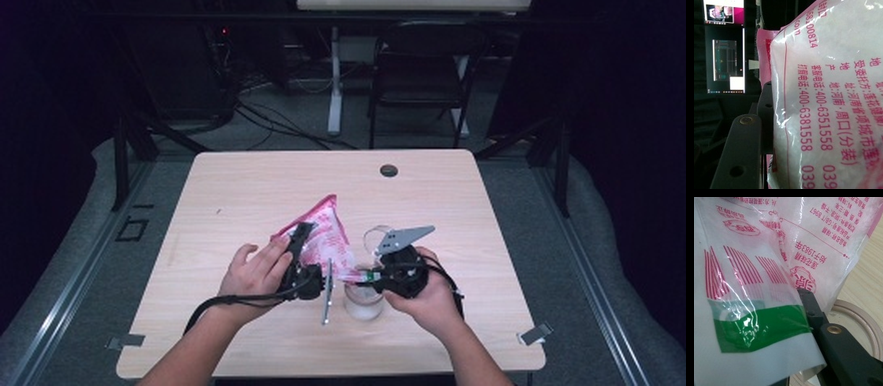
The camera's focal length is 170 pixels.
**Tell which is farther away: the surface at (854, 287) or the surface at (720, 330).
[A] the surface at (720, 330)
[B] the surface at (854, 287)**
[B] the surface at (854, 287)

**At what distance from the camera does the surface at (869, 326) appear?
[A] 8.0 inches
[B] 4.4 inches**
[B] 4.4 inches

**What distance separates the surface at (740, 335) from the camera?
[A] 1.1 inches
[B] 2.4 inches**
[B] 2.4 inches

